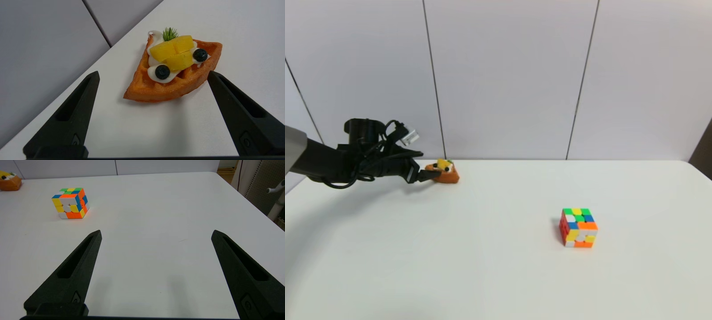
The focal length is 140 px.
What is the Euclidean distance between the spot at pixel (224,9) and the triangle bread at pixel (171,73)? (in centimeters) Tell me briefly.
Estimated: 15.9cm.

What is the Euclidean distance between the spot at pixel (51,110) and the spot at pixel (49,51)? (in centimeters) Tell me briefly.
Estimated: 8.0cm.

What is the Euclidean distance between the spot at pixel (233,92) and the spot at pixel (246,118)? (in centimeters) Tell me briefly.
Estimated: 2.2cm.

What is the Euclidean distance between the spot at pixel (65,139) and the spot at pixel (189,7)? (in centimeters) Tell me briefly.
Estimated: 24.0cm.

